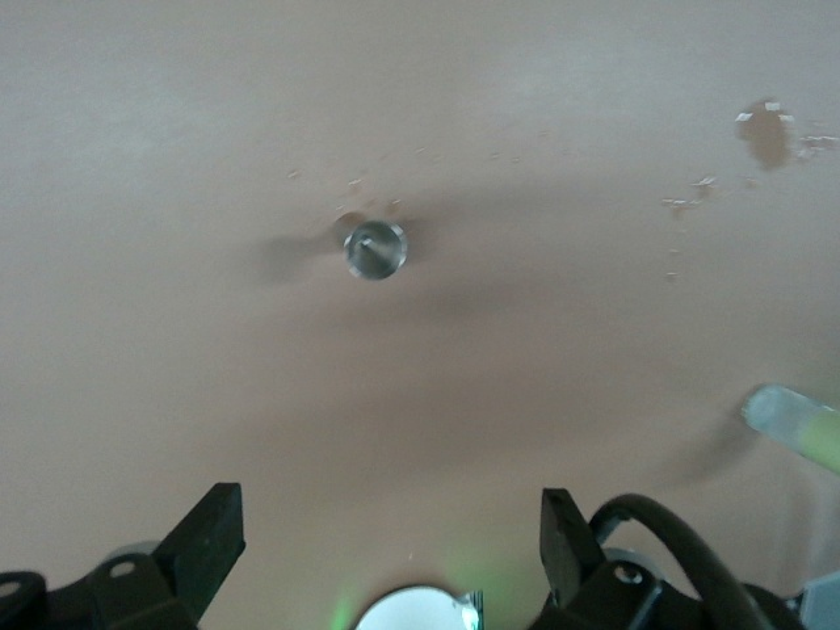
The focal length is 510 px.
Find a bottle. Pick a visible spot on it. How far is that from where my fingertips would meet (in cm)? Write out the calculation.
Where the fingertips would meet: pixel (392, 512), depth ~ 16.4 cm
Bottle: pixel (782, 414), depth ~ 67.5 cm
Ahead = object depth - fingertip depth = 67.5 - 16.4 = 51.1 cm
Right of the fingertips ~ 49.1 cm
Down from the fingertips ~ 6.3 cm
Total distance = sqrt(ahead**2 + right**2 + down**2) = sqrt(51.1**2 + 49.1**2 + 6.3**2) = 71.1 cm
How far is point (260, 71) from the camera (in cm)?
44.3
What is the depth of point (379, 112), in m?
0.480
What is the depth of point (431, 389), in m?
0.581
